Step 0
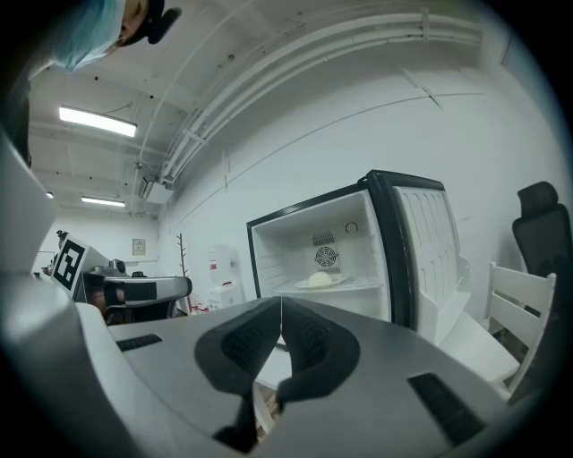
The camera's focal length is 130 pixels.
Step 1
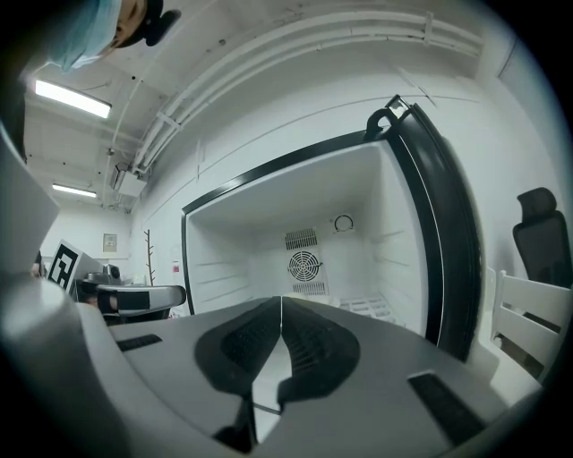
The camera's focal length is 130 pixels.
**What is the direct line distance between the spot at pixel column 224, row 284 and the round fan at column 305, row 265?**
About 0.21 meters

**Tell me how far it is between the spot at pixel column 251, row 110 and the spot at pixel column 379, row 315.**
About 1.77 meters

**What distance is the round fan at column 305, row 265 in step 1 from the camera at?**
About 0.34 meters

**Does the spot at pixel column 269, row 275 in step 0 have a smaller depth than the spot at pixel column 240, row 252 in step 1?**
No

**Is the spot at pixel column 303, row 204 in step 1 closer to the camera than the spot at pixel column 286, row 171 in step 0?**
Yes

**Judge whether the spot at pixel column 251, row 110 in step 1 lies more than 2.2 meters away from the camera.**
No

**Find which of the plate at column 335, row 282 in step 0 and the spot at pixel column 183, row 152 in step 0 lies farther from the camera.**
The spot at pixel column 183, row 152 in step 0

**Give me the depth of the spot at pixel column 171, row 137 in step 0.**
About 1.50 meters

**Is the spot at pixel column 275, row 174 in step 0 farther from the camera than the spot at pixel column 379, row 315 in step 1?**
Yes

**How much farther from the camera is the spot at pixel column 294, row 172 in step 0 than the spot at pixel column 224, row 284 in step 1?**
0.86 meters

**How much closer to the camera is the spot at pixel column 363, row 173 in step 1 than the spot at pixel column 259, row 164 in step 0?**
1.21 meters

